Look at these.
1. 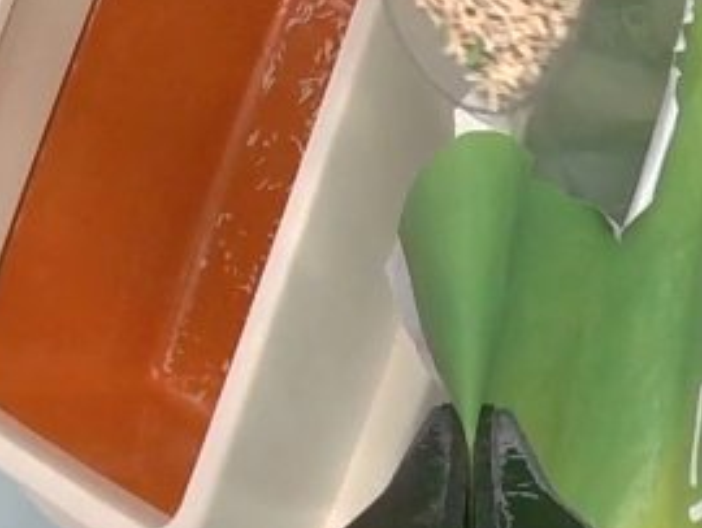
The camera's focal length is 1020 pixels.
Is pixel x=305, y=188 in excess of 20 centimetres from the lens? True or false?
true

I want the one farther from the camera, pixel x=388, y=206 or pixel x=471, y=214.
It's pixel x=388, y=206.

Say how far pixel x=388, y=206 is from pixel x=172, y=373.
Approximately 27.4 centimetres.

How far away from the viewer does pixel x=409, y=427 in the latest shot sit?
About 36.8 centimetres from the camera.

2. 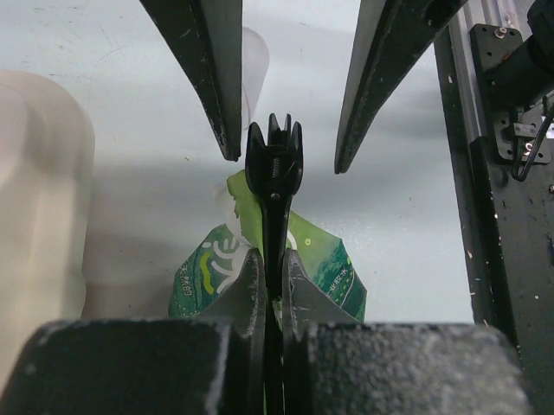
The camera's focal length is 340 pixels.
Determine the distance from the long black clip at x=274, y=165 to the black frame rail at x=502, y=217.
Estimated: 33.2 centimetres.

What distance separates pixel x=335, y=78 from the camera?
Its depth is about 39.5 centimetres.

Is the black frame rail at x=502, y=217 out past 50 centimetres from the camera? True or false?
false

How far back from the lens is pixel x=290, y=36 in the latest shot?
It's about 40.5 centimetres away.

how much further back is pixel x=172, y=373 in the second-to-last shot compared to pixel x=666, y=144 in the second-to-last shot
Pixel x=172, y=373 in the second-to-last shot is 40.0 centimetres farther back.

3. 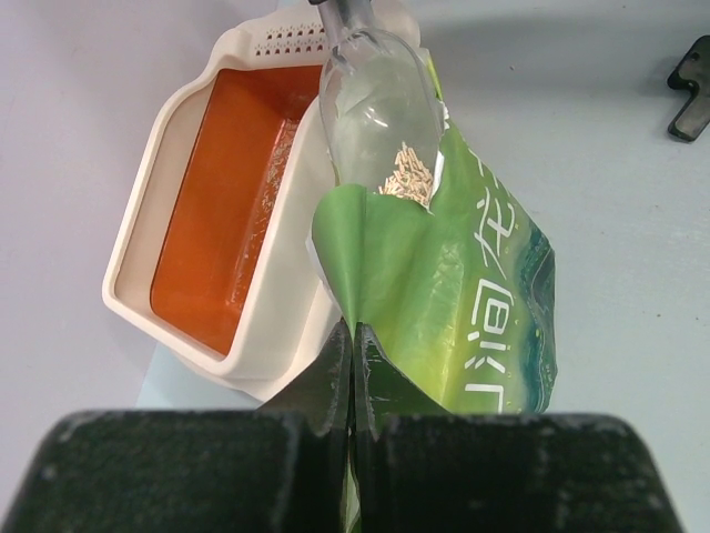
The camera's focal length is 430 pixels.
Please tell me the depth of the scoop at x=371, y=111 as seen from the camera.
It's 19.2 centimetres away.

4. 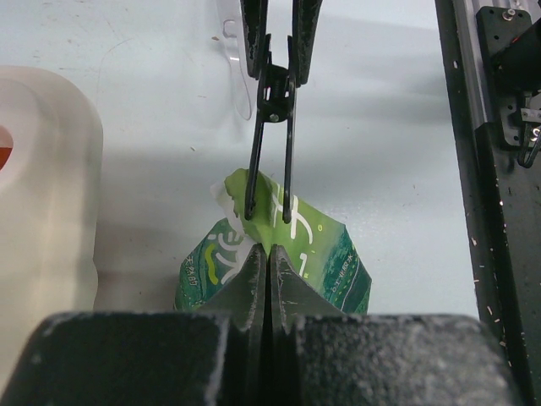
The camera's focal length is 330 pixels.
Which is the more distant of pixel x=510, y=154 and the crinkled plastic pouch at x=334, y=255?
The farther one is pixel x=510, y=154.

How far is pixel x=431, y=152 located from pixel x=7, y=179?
I'd say 37.6 centimetres.

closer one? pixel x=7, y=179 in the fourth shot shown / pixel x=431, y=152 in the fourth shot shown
The nearer one is pixel x=7, y=179 in the fourth shot shown.

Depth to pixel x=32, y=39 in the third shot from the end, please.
Pixel x=32, y=39 in the third shot from the end sits about 35.7 centimetres away.

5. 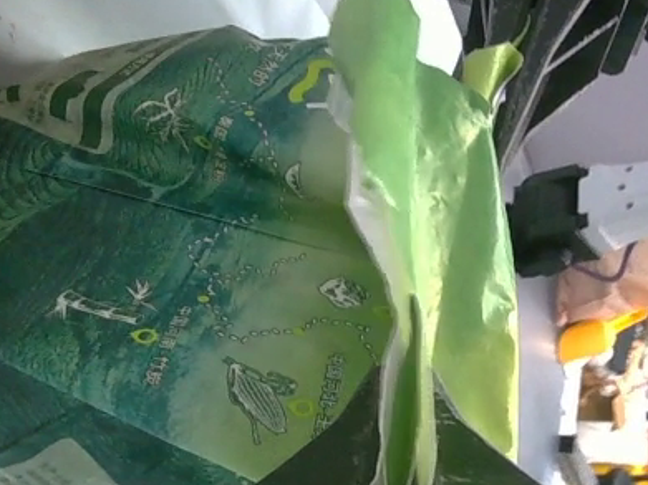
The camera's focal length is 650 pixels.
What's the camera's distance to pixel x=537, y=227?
56.2 centimetres, roughly.

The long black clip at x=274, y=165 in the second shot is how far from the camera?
The long black clip at x=274, y=165 in the second shot sits about 14.8 centimetres away.

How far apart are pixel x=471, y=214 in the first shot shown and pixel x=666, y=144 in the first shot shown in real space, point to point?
About 6.3 centimetres.

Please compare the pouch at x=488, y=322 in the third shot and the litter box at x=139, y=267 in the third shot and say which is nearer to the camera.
Going with the pouch.

